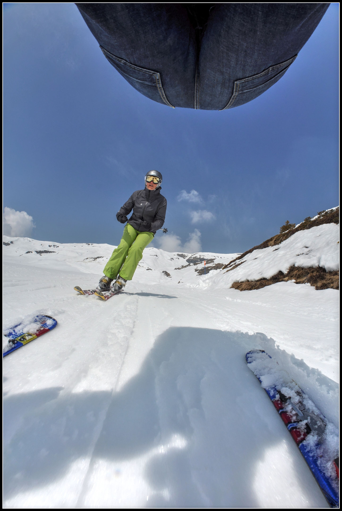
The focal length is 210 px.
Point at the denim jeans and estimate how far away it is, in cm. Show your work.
Position in the image: (202, 48)
Endpoints: (102, 48), (307, 40)
Size in pixels = sqrt((307 - 102)^2 + (48 - 40)^2) = 205 px
Physical size: about 31.0 cm
Distance = focal length * physical size / size in pixels = 210 * 31.0 / 205 = 31.8 cm
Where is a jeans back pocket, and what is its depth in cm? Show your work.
Position in the image: (139, 78)
Endpoints: (100, 47), (174, 107)
Size in pixels = sqrt((174 - 100)^2 + (107 - 47)^2) = 95 px
Physical size: about 16.2 cm
Distance = focal length * physical size / size in pixels = 210 * 16.2 / 95 = 35.8 cm
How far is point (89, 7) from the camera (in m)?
0.279
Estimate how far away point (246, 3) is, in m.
0.286
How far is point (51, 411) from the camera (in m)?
0.213
